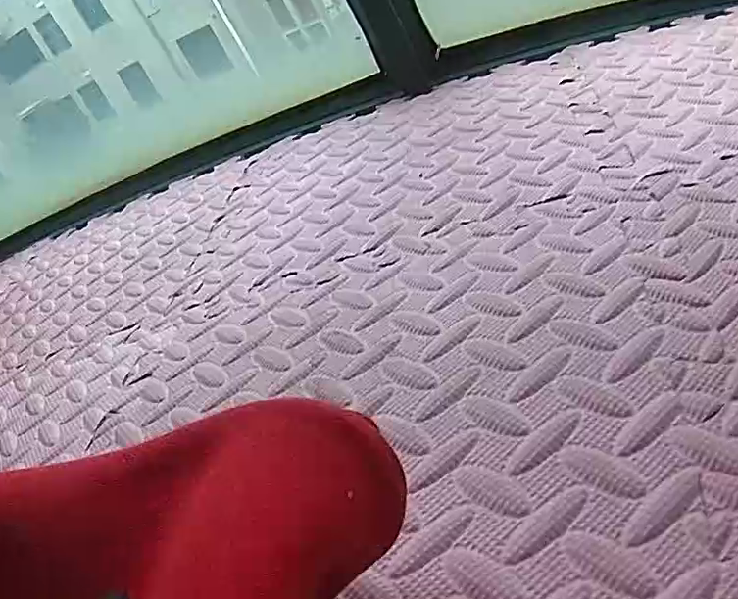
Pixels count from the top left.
Prompt: For this image, determine the depth of pixel (456, 460). In inches, please. Tell me briefly.
Response: The z-distance from the camera to pixel (456, 460) is 9.9 inches.

Prompt: Compute the depth of pixel (716, 267) in camera coordinates. In inches, please. Tell me briefly.
Response: Along the camera's viewing axis, pixel (716, 267) is 11.2 inches out.

Prompt: Which object lies further away from the lens, pixel (576, 279) or pixel (276, 165)? Tell me briefly.
Response: Comparing how far pixel (576, 279) and pixel (276, 165) are from the camera, the farther is pixel (276, 165).

Prompt: What's the z-distance of pixel (494, 261) from the camera? In inches, please. Tell me briefly.
Response: The z-distance from the camera to pixel (494, 261) is 14.0 inches.

